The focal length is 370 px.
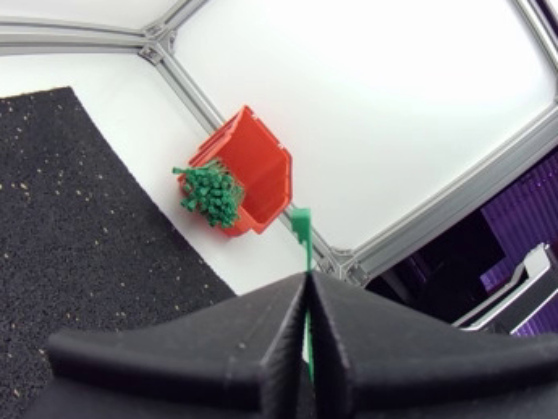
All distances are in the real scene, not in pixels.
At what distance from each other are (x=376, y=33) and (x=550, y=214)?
105.07 inches

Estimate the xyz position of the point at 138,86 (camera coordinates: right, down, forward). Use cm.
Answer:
(-27.4, -23.0, 64.0)

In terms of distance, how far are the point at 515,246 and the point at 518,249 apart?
1.91 inches

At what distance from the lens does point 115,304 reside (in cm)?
32.4

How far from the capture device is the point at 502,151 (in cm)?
72.0

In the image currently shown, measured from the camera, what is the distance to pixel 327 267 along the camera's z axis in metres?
0.859

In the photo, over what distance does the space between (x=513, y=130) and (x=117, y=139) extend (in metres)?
0.830

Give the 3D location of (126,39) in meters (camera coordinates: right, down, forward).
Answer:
(-0.307, -0.328, 0.626)

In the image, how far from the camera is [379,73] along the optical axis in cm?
73.2

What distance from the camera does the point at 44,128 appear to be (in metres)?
0.359

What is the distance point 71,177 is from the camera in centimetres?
36.4

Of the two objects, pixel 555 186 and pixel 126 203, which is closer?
pixel 126 203

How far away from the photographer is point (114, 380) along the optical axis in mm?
40

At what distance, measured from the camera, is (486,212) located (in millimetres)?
2498

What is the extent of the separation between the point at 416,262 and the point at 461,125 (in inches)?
54.63

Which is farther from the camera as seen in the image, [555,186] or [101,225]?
[555,186]

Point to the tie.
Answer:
(300,228)

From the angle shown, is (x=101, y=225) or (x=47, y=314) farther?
(x=101, y=225)
